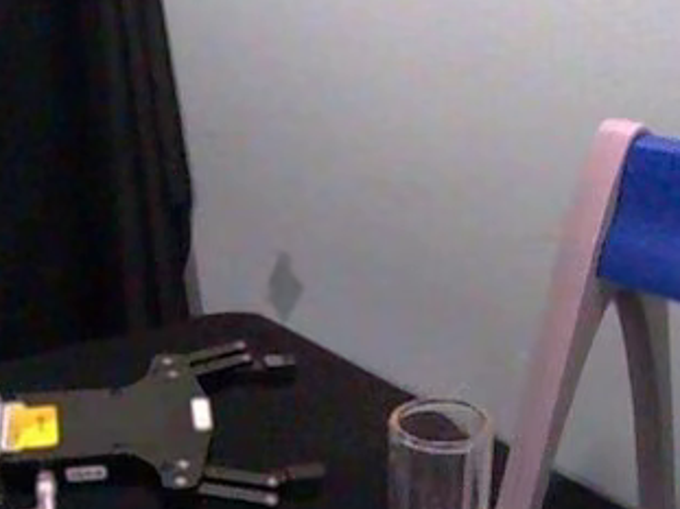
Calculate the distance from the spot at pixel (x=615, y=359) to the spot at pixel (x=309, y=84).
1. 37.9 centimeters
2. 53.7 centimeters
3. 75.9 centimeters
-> 1
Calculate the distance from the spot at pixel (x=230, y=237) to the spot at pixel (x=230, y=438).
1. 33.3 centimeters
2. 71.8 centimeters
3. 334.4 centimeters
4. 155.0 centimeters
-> 1
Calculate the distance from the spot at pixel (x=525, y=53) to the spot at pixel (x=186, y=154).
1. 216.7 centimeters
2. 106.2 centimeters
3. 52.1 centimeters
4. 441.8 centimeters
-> 3
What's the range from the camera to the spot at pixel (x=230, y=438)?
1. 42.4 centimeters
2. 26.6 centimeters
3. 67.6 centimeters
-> 3
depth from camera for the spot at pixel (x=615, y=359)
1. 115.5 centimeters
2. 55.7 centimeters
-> 2
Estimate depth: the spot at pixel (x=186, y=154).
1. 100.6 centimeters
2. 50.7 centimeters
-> 1
